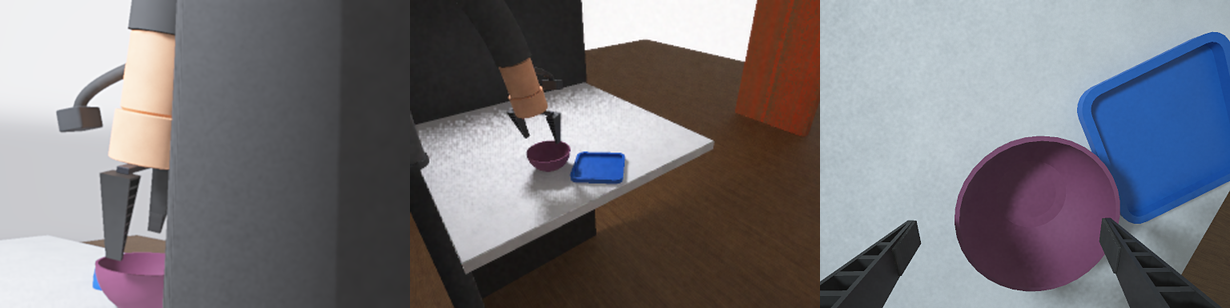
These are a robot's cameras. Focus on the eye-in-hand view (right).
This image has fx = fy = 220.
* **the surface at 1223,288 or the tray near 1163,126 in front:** the tray near 1163,126
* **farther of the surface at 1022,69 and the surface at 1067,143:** the surface at 1022,69
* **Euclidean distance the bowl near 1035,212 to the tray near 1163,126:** 0.133 meters
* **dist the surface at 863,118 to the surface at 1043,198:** 0.154 meters
